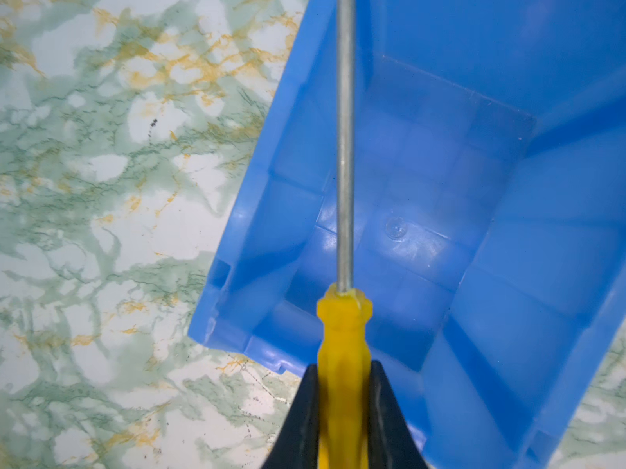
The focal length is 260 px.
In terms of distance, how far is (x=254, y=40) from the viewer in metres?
0.221

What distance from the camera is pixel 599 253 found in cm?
9.4

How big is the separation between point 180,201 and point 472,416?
0.261 meters

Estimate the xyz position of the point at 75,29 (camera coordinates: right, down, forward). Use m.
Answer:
(-0.220, -0.179, 0.257)

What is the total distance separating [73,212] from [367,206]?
0.286 metres

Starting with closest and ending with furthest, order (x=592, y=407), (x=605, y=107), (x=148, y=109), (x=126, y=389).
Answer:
(x=605, y=107), (x=592, y=407), (x=148, y=109), (x=126, y=389)

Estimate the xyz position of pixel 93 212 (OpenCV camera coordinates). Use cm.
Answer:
(-21.1, -2.1, 27.0)

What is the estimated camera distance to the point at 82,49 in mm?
258

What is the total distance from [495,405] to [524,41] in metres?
0.174

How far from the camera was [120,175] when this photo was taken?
0.260m

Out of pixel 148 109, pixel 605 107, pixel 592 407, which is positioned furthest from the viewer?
pixel 148 109

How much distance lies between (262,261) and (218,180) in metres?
0.124

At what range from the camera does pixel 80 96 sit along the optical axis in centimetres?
26.3

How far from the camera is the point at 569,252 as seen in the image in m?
0.109

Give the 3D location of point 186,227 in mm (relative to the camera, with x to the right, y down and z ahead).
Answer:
(-114, -6, 250)

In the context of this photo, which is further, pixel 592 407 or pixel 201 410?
pixel 201 410

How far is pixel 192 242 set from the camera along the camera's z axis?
250mm

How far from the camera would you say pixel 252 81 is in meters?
0.225

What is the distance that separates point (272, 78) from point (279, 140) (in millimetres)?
143

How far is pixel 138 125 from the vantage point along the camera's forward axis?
25.2cm

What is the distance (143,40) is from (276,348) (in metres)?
0.275

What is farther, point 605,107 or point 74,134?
point 74,134

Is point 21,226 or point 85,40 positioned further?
point 21,226
